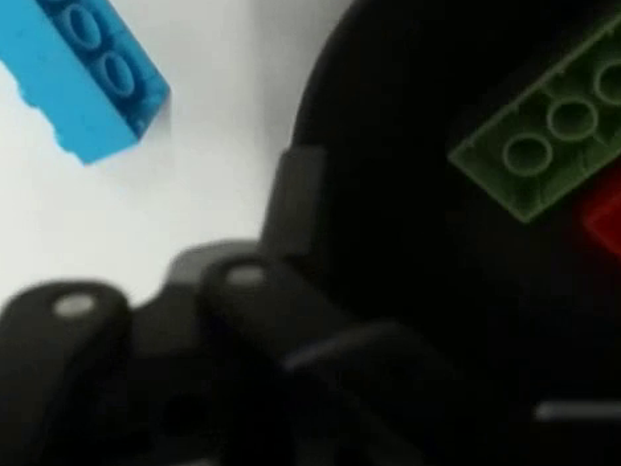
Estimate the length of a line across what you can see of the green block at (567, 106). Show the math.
Physical size ≈ 3.0 cm
Endpoints: (540, 75), (612, 160)
Size in the image = sqrt((612 - 540)^2 + (160 - 75)^2) = 111 px
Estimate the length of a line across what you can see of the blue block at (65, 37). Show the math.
Physical size ≈ 3.3 cm
Endpoints: (12, 75), (111, 5)
Size in the image = sqrt((111 - 12)^2 + (75 - 5)^2) = 121 px
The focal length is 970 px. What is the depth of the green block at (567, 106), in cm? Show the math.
Depth = focal length * physical size / size in the image = 970 * 3.0 / 111 = 26.2 cm
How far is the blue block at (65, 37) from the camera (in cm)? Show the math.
Depth = focal length * physical size / size in the image = 970 * 3.3 / 121 = 26.5 cm
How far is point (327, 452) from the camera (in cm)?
9.7
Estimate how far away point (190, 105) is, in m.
0.289
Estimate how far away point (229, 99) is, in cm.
28.7
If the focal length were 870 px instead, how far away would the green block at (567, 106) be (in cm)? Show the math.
Depth = focal length * physical size / size in the image = 870 * 3.0 / 111 = 23.5 cm
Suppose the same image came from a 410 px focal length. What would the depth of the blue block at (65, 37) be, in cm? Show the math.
Depth = focal length * physical size / size in the image = 410 * 3.3 / 121 = 11.2 cm
